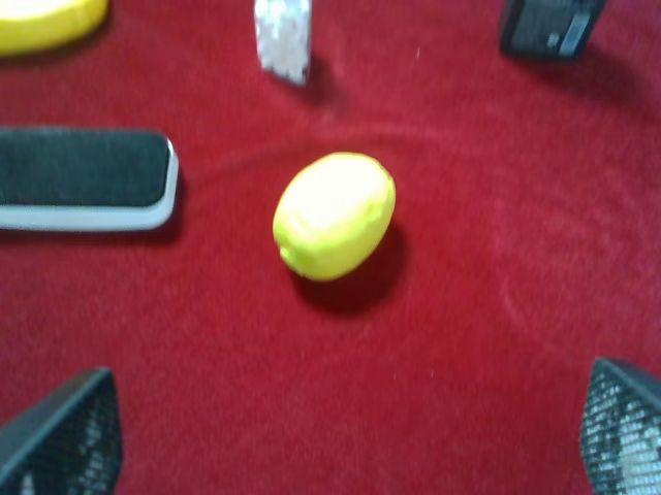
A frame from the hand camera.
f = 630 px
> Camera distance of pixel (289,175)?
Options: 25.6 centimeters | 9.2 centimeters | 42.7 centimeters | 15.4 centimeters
42.7 centimeters
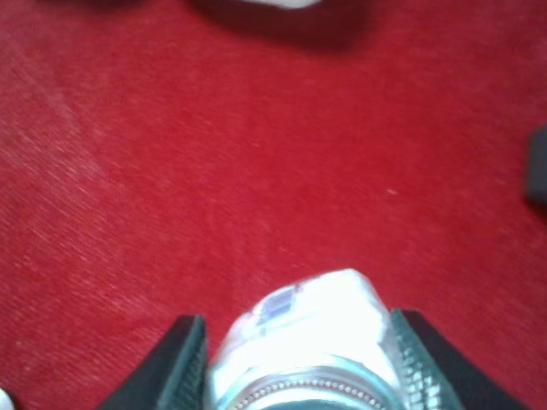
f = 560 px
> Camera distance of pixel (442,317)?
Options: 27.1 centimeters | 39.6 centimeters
27.1 centimeters
